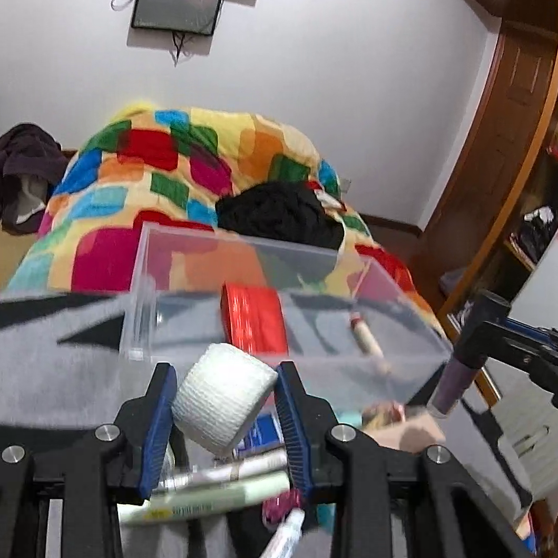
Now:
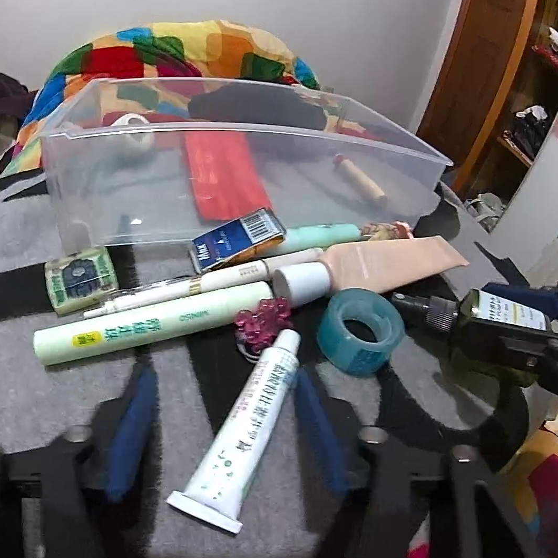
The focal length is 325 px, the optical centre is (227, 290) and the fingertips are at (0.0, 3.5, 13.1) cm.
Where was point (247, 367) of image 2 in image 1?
[267, 535]
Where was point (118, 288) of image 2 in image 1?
[175, 465]
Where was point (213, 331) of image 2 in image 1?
[246, 508]
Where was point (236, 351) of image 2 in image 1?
[260, 523]
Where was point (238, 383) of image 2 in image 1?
[260, 547]
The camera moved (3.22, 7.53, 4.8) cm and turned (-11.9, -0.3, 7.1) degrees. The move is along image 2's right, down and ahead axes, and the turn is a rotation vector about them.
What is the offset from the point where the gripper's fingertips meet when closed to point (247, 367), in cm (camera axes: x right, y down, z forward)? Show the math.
Same point in image 1: (267, 535)
Lens distortion: too large to triangulate
Depth by eye ≈ 13.5 cm
Right of the camera = (x - centre x) · depth / focal length = (247 - 227) · 13.5 / 325 = 0.8 cm
Down from the camera = (y - centre y) · depth / focal length = (367 - 290) · 13.5 / 325 = 3.2 cm
From the fingertips = (right, down, depth) - fingertips = (0.8, 3.2, 13.5) - (0.0, 3.5, 13.1) = (0.8, -0.3, 0.4) cm
Between the fingers? yes
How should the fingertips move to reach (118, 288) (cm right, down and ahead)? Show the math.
Same point in image 1: (175, 465)
Lens distortion: too large to triangulate
Depth by eye ≈ 16.0 cm
Right of the camera ≈ -5.6 cm
Down from the camera ≈ -0.1 cm
From the fingertips = (right, down, depth) - fingertips = (-5.6, -0.1, 16.0) - (0.0, 3.5, 13.1) = (-5.6, -3.6, 2.9) cm
Between the fingers? no
